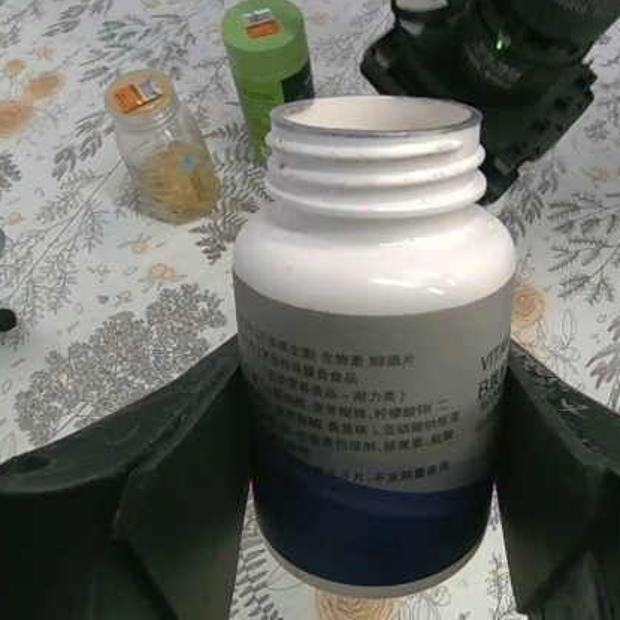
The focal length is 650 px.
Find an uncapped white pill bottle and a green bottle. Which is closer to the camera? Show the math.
Uncapped white pill bottle: at (374, 308), depth ≈ 9.2 cm
Green bottle: at (271, 45), depth ≈ 36.8 cm
Comparison: 9.2 < 36.8
Closer to the camera: uncapped white pill bottle
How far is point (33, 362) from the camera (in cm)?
38.2
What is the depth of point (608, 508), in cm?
6.9
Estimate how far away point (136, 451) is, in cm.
7.9
